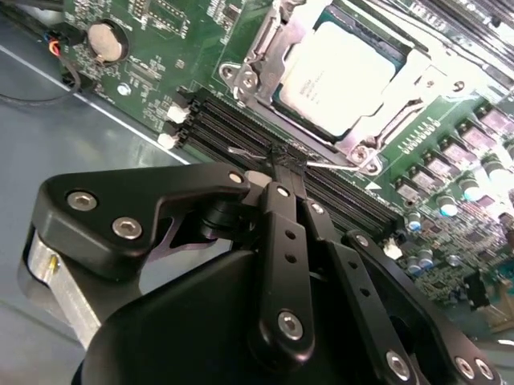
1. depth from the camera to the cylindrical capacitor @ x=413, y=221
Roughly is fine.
182 millimeters.
